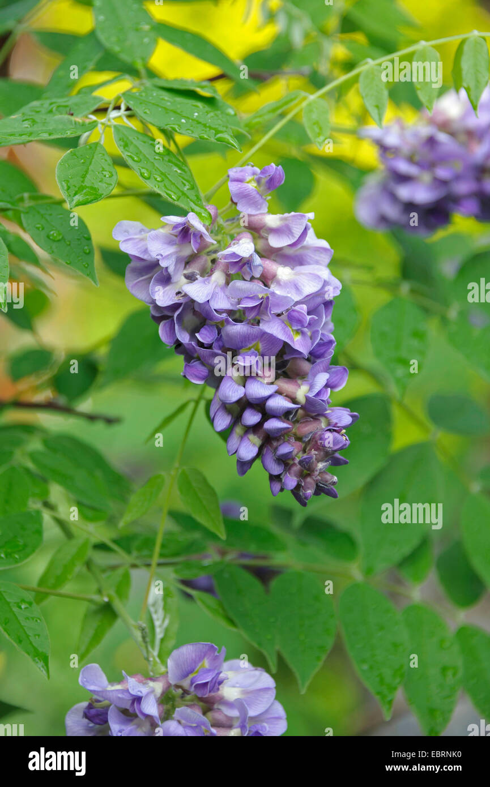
1. need width of the green leaflet at (431, 669)
Roughly is fine.
From the image, the width of the green leaflet at (431, 669) is estimated at 2 centimeters.
2. What's the physical length of the green leaflet at (431, 669)? Roughly is fine.
The estimated length of the green leaflet at (431, 669) is 5 centimeters.
3. Please estimate the real-world length of the hanging flower raceme at (250, 326), taking its longest visible dimension. Roughly is fine.
A ruler laid along the hanging flower raceme at (250, 326) would read about 9 centimeters.
4. Depth comparison between the hanging flower raceme at (250, 326) and the leaf stem at (167, 505): which is farther?
Between the leaf stem at (167, 505) and the hanging flower raceme at (250, 326), the one that lies farther from the camera is the leaf stem.
